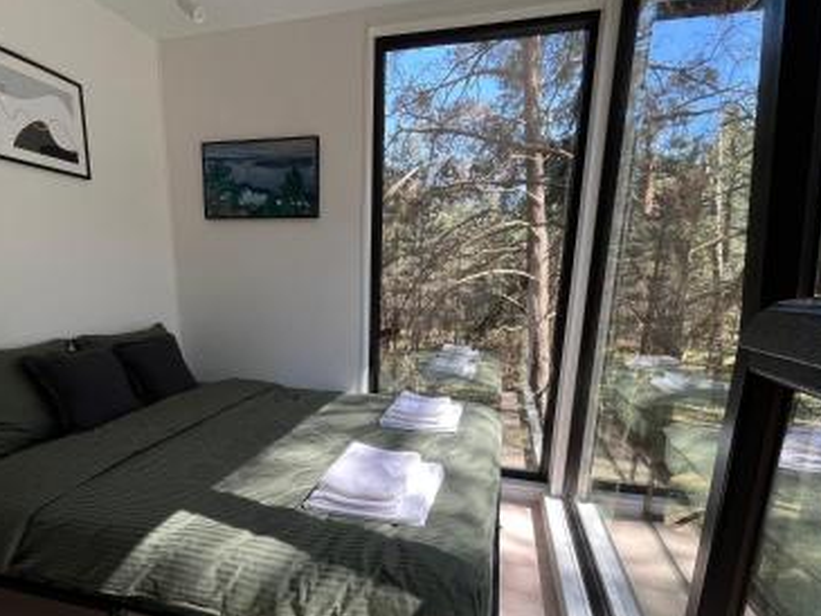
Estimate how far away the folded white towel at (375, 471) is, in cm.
160.4
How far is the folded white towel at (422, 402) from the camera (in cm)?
234.8
